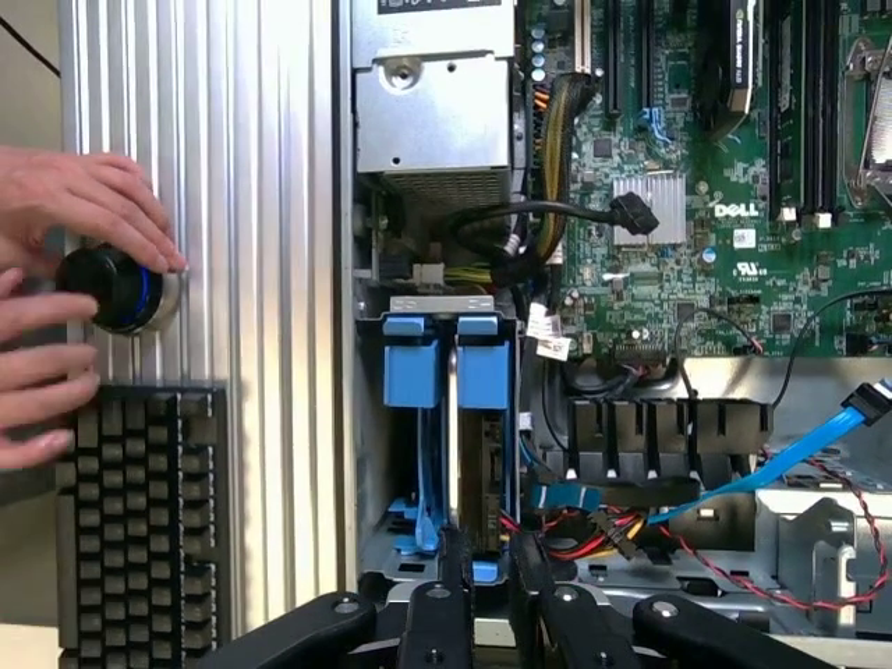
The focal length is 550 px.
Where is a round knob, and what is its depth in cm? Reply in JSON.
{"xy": [134, 296], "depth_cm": 38.6}
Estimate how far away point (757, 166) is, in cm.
34.5
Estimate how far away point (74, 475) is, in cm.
39.6
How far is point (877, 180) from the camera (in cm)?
33.2
